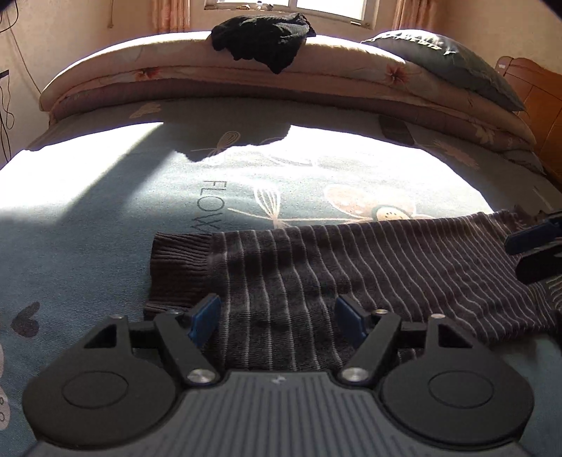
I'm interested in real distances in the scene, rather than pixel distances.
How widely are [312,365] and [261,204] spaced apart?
17.4 cm

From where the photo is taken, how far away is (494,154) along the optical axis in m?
0.72

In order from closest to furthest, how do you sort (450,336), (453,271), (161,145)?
(450,336) < (453,271) < (161,145)

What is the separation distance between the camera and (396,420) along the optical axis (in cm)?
3.9

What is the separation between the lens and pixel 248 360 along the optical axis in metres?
0.15

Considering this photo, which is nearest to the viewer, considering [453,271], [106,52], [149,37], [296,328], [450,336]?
[450,336]

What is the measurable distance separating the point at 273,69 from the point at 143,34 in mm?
1835

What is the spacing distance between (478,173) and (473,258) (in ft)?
1.26

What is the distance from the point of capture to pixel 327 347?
0.16 m

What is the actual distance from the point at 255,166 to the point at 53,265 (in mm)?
266

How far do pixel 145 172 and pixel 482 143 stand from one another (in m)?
1.08

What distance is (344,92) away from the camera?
24.21 inches

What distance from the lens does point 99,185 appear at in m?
0.27

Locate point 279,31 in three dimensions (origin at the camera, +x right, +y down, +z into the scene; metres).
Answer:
(0.003, -0.452, 0.446)

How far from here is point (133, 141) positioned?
0.37m

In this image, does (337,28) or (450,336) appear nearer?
(450,336)

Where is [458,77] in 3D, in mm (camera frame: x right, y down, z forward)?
(560, -496, 554)

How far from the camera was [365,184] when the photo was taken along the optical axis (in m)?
0.34

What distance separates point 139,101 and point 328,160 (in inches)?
21.24

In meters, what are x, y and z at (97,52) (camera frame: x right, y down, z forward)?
(-0.503, -0.514, 0.458)

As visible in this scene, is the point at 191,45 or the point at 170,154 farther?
the point at 191,45

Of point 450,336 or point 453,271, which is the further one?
point 453,271

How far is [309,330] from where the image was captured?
0.17 meters
